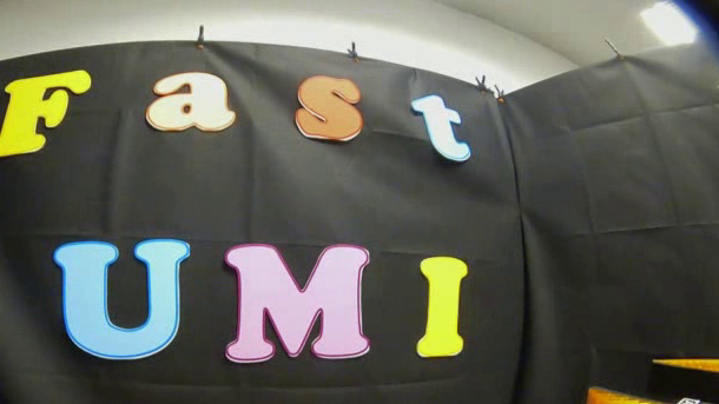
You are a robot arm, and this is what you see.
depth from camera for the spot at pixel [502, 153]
130.0 cm

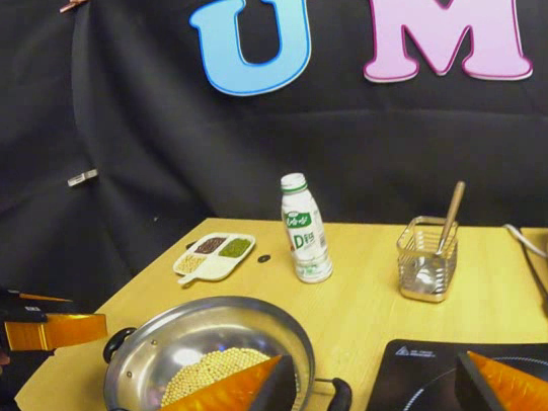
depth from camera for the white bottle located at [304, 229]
50.2 cm

